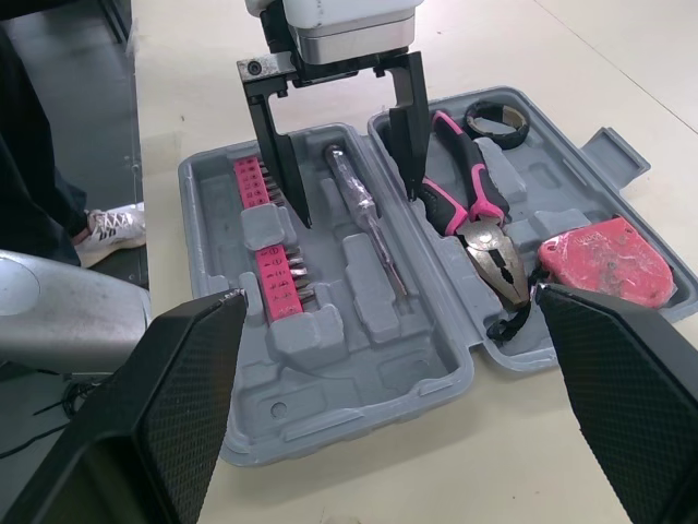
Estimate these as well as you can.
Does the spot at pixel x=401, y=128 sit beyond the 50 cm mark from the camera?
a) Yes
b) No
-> b)
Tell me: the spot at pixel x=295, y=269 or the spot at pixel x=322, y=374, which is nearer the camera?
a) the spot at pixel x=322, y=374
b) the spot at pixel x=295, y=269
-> a)
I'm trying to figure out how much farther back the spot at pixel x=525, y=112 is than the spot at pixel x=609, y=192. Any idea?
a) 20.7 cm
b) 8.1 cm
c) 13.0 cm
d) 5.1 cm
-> d)
